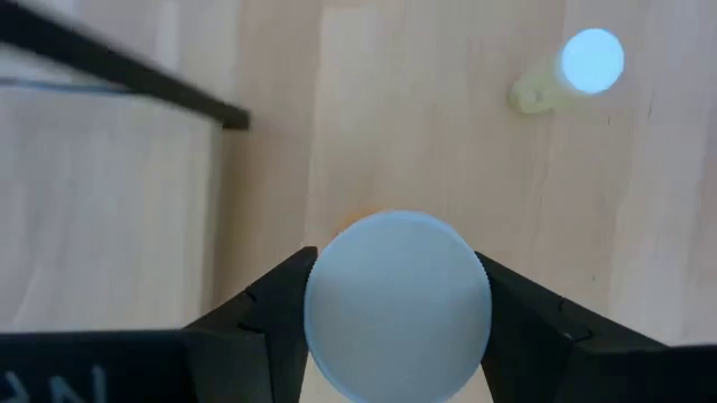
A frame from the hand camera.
If y counts upward from the bottom of the image, does min(y of the white cap at (397, 302), y of the small cap at (590, 55)) equal the y of the white cap at (397, 302)?
Answer:
yes
If a robot cleared objects in order of distance from the camera, nearest first, would the white cap at (397, 302) be cleared before the small cap at (590, 55)?
Answer:
yes
In a top-to-bottom list of what's in the photo, would the white cap at (397, 302) be placed after the smaller bottle at (574, 74)?
Answer:
yes
If the wrist rolled 180 degrees so the camera is upside down, would the smaller bottle at (574, 74) show up to the right or left of the white cap at (397, 302)?
Answer:
left
If tape were laid horizontally from the left edge of the picture, which would it reach only using more tape, the white cap at (397, 302) or the smaller bottle at (574, 74)?
Answer:
the smaller bottle
